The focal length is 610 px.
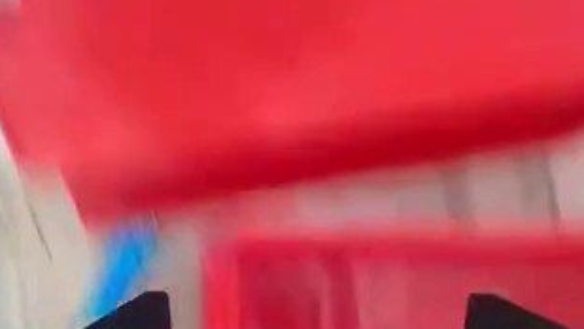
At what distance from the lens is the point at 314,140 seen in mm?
211

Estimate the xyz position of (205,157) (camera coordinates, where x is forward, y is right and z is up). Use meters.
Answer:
(0.205, -0.029, 0.002)

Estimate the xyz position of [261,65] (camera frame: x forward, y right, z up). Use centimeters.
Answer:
(21.4, -1.1, 3.4)

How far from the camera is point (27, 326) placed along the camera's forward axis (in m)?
0.274

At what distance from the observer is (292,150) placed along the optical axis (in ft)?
0.703

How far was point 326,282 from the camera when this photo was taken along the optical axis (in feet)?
0.953

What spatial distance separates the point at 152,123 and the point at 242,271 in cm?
10.9

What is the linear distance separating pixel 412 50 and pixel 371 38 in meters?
0.015

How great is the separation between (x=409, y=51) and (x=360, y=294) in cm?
12.4

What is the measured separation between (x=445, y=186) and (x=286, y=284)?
0.314 ft

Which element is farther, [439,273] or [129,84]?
[439,273]

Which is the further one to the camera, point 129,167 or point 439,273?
point 439,273

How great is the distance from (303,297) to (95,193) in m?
0.123

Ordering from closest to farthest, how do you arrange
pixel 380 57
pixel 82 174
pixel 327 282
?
pixel 82 174 → pixel 380 57 → pixel 327 282

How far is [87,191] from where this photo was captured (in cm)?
20.0

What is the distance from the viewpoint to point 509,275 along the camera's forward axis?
0.302m

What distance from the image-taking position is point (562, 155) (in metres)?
0.326

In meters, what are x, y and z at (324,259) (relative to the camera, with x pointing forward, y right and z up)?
(0.292, 0.015, -0.046)

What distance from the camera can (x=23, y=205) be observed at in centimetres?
28.4

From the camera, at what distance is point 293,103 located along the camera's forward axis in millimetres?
210

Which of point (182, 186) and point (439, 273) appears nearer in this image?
point (182, 186)

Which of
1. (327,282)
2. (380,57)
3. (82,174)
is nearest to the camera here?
(82,174)

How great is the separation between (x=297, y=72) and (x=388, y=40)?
3.5 cm
